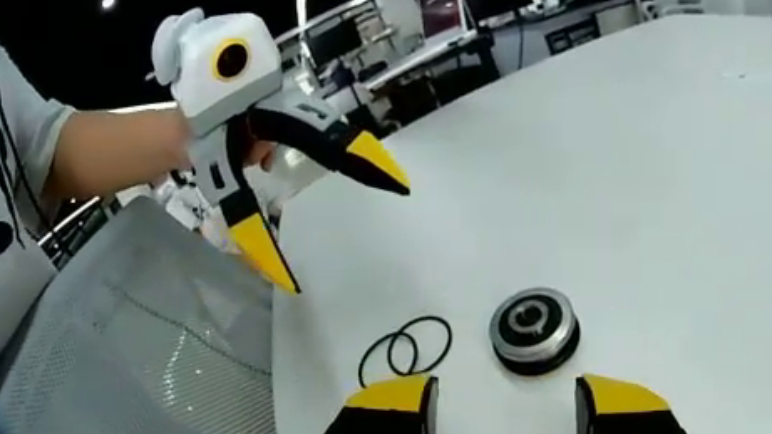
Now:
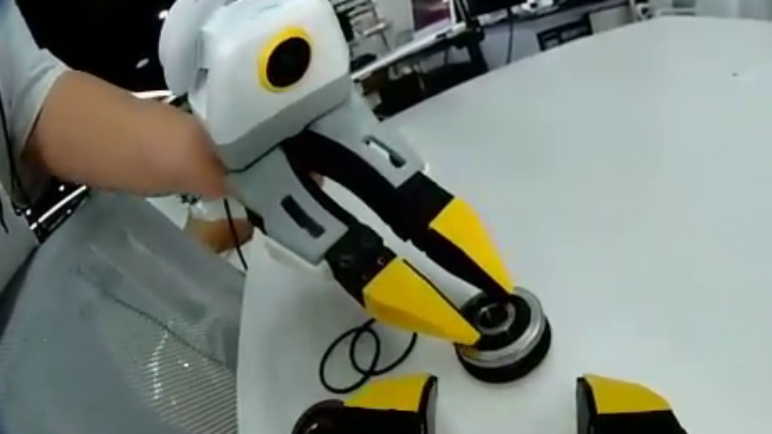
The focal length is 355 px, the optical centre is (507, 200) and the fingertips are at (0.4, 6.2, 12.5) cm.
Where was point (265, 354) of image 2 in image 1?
[301, 358]
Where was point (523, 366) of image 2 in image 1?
[552, 362]
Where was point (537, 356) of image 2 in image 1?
[565, 353]
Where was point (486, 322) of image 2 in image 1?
[521, 321]
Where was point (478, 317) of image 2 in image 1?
[513, 317]
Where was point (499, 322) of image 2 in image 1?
[533, 321]
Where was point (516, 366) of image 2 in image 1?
[547, 362]
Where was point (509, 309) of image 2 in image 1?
[543, 309]
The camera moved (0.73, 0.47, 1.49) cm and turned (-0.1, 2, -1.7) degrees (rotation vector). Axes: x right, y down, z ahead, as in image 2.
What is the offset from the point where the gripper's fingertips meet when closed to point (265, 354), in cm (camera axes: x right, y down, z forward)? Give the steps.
Match in image 1: (301, 358)
Lens distortion: too large to triangulate
Depth by eye ≈ 18.5 cm
Right of the camera ≈ -16.6 cm
Down from the camera ≈ 10.5 cm
From the fingertips = (right, down, depth) − fingertips = (-16.6, 10.5, 18.5) − (0.4, 6.2, 12.5) = (-17.0, 4.3, 6.0) cm
Is that point where the fingertips would close? no
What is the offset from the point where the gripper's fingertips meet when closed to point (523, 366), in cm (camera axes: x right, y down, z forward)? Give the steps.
Match in image 1: (552, 362)
Lens distortion: too large to triangulate
Depth by eye ≈ 13.4 cm
Right of the camera ≈ 0.6 cm
Down from the camera ≈ 6.8 cm
From the fingertips = (right, down, depth) − fingertips = (0.6, 6.8, 13.4) − (0.4, 6.2, 12.5) = (0.2, 0.6, 0.9) cm
Is that point where the fingertips would close? maybe
